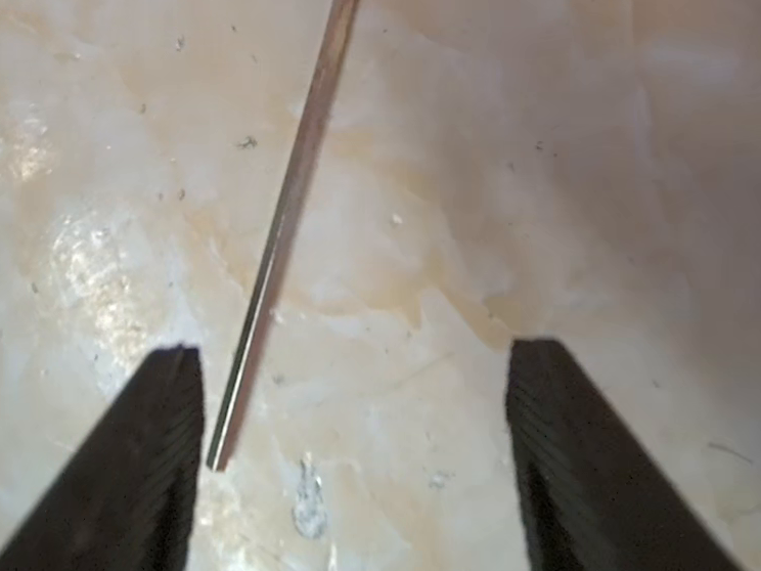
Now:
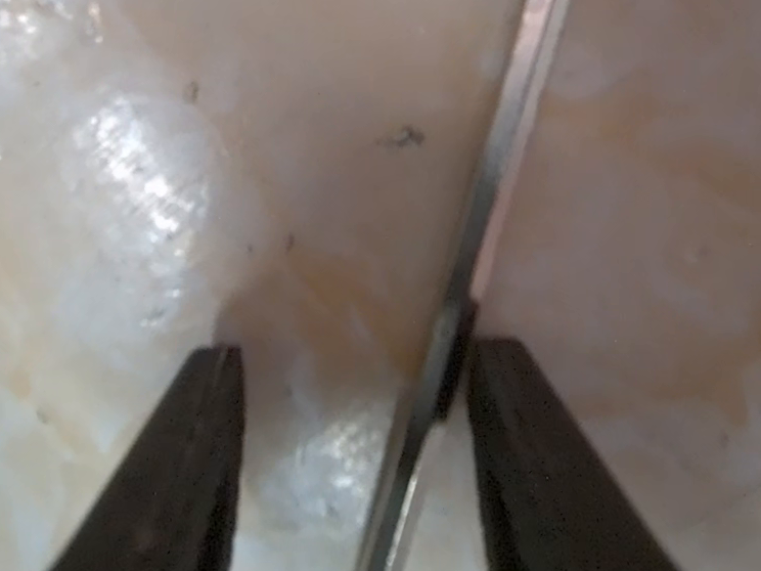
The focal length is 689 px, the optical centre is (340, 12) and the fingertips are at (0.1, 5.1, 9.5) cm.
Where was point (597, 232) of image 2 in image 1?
[343, 205]
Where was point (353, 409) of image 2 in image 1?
[205, 298]
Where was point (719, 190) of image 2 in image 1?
[406, 186]
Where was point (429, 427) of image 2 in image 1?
[247, 313]
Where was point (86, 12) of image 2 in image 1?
[96, 64]
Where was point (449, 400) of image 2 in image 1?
[262, 302]
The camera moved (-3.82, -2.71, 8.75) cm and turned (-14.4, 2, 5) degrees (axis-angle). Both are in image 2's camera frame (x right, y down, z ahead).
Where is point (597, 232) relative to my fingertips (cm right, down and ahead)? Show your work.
Match in image 1: (343, 205)
Lens distortion: small
Without the rotation = (343, 205) rotated by (14.4, -2, -5) degrees = (328, 27)
Parallax in x = 328 - 597 = -269 px
Pixels from centre = 328 - 340 = -12 px
Depth = (focal length · move right - pixels from centre · move ahead) / parallax = (689 · (-3.82) - (-12) · 8.75) / (-269) = (-2631.98 - (-105)) / (-269) = -2526.98 / (-269) = 9.4 cm
Right of the camera ≈ 3.5 cm
Down from the camera ≈ 2.8 cm
Offset = (right, down, depth) - fingertips = (3.5, 2.8, 9.4) - (0.1, 5.1, 9.5) = (3.4, -2.3, -0.1) cm
Would the fingertips close on that exact spot? no
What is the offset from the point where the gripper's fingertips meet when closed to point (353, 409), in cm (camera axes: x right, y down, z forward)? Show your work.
Match in image 1: (205, 298)
Lens distortion: small
Without the rotation = (205, 298) rotated by (14.4, -2, -5) degrees = (207, 123)
Parallax in y = 123 - 409 = -286 px
Pixels from centre = 123 - 12 = 111 px
Depth = (focal length · move down - pixels from centre · move ahead) / parallax = (689 · (-2.71) - 111 · 8.75) / (-286) = (-1867.19 - 971.25) / (-286) = -2838.44 / (-286) = 9.9 cm
Right of the camera ≈ 0.2 cm
Down from the camera ≈ 5.3 cm
Offset = (right, down, depth) - fingertips = (0.2, 5.3, 9.9) - (0.1, 5.1, 9.5) = (0.1, 0.2, 0.4) cm
Would the fingertips close on that exact spot? yes
